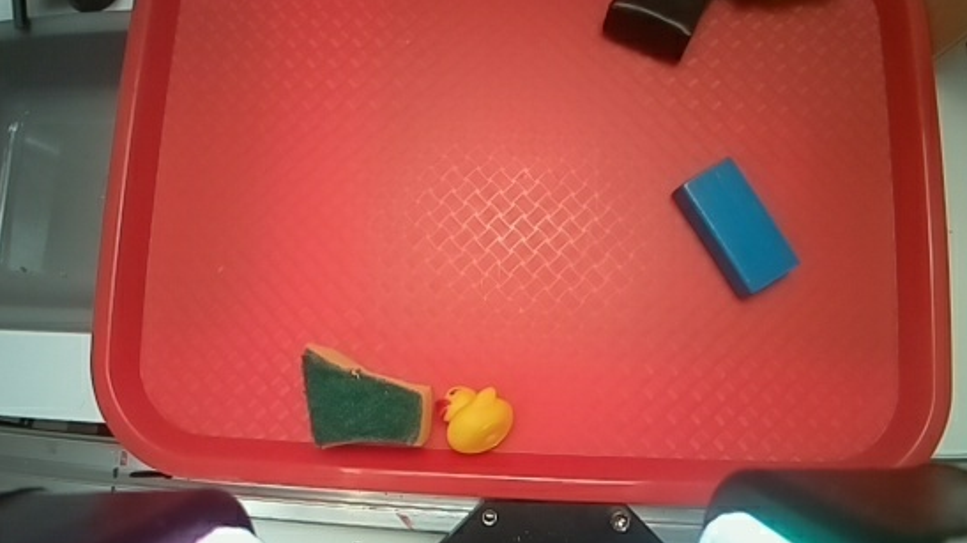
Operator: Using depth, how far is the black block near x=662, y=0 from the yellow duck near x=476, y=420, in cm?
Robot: 22.1 centimeters
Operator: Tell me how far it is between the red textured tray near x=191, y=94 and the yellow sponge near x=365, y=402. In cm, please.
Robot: 19.3 centimeters
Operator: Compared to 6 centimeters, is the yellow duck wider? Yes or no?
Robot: no
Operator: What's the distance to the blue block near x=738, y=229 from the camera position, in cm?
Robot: 27.2 centimeters
